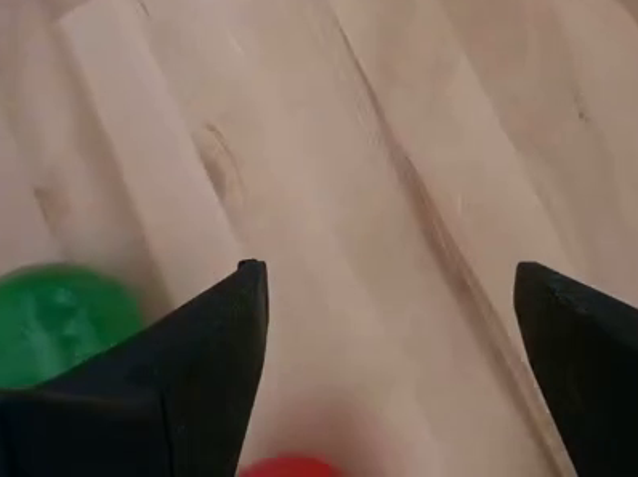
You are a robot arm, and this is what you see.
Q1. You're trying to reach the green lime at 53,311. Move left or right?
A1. Left.

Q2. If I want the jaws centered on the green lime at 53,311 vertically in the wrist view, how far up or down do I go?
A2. Down by 2.5 inches.

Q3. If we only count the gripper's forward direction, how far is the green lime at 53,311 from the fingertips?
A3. Approximately 3.4 inches.

